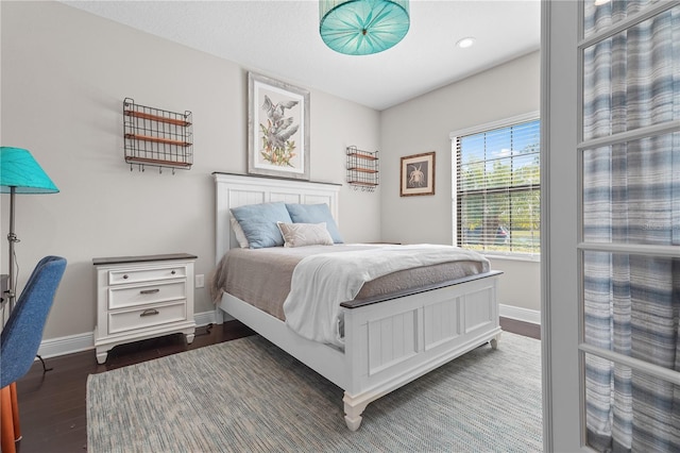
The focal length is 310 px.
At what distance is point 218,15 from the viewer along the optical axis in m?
2.62

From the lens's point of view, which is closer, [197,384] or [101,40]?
[197,384]

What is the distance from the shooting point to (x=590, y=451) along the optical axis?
0.85m

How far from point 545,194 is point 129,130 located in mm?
3155

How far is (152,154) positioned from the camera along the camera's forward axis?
283 centimetres

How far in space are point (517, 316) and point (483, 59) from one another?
2.76 meters

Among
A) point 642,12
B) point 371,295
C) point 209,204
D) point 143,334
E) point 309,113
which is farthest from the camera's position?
point 309,113

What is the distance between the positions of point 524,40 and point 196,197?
3568mm

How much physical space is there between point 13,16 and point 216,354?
9.68 feet

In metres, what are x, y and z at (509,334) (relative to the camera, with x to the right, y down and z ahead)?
(1.53, 0.97, 2.77)

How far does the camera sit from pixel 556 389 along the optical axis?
2.95ft

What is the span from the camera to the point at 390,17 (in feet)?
6.39

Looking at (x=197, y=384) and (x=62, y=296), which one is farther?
(x=62, y=296)

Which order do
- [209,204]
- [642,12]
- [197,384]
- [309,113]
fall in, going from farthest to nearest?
1. [309,113]
2. [209,204]
3. [197,384]
4. [642,12]

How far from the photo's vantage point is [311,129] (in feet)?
13.1

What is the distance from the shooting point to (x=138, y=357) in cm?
234

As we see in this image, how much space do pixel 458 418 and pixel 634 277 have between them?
3.80ft

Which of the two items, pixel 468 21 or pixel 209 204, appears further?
pixel 209 204

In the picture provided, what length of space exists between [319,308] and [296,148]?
2602mm

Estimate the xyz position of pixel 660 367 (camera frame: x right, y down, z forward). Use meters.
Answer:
(0.78, 0.34, 0.75)

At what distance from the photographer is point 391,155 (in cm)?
465

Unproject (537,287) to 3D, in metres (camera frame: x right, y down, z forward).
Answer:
(1.99, 0.62, 3.09)

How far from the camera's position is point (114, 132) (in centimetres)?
266
